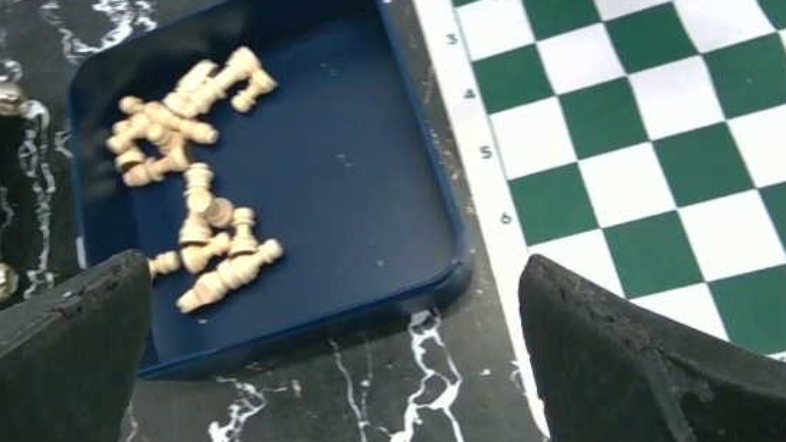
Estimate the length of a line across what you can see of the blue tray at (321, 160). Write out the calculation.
Actual size ≈ 19.6 cm
Opposite edges: (84, 240), (425, 119)
Apparent size = sqrt((425 - 84)^2 + (240 - 119)^2) = 362 px
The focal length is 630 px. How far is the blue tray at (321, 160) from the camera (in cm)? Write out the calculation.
Depth = focal length * actual size / apparent size = 630 * 19.6 / 362 = 34.1 cm
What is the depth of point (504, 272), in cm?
31.5
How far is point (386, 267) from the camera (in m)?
0.33
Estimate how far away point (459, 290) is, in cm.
31.0
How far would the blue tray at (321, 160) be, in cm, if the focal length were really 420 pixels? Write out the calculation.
Depth = focal length * actual size / apparent size = 420 * 19.6 / 362 = 22.7 cm
